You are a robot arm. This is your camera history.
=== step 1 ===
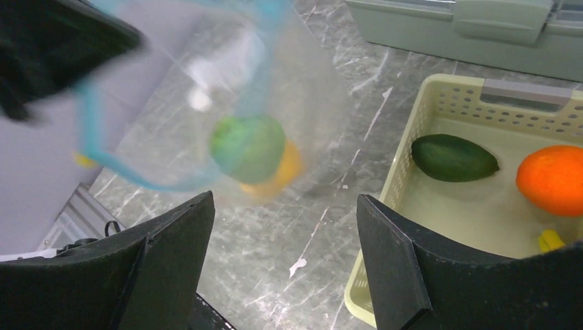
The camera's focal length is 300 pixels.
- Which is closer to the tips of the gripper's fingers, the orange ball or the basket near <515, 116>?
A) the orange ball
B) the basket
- A)
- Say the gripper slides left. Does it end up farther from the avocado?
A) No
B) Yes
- B)
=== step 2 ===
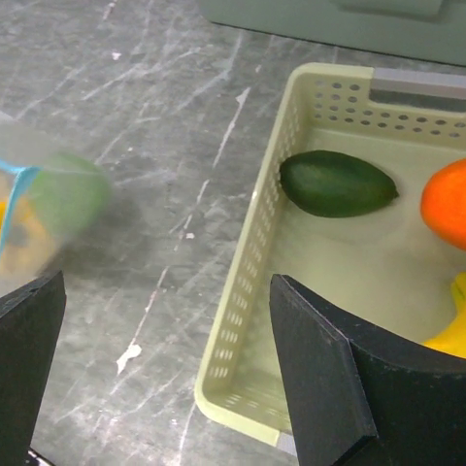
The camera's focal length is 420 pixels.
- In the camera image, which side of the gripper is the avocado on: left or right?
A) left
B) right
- B)
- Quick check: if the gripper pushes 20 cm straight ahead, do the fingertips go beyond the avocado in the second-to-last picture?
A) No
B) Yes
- B)
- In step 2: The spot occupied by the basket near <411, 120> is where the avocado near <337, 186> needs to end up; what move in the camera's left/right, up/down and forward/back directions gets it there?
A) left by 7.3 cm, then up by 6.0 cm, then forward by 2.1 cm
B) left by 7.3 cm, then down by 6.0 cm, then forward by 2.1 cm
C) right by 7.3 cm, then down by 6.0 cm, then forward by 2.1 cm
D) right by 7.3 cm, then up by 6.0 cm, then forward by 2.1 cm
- D)
